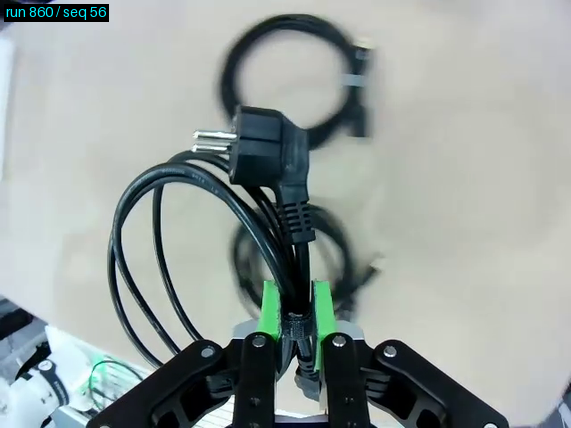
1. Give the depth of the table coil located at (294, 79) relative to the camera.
0.308 meters.
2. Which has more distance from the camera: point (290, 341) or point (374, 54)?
Point (374, 54).
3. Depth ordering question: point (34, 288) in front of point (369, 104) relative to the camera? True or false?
False.
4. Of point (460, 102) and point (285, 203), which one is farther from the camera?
Point (460, 102).
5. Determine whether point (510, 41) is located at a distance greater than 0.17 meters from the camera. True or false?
True.
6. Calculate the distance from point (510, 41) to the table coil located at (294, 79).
0.246 meters.
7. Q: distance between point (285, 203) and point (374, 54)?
0.230 meters.
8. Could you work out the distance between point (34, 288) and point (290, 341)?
0.585 meters.
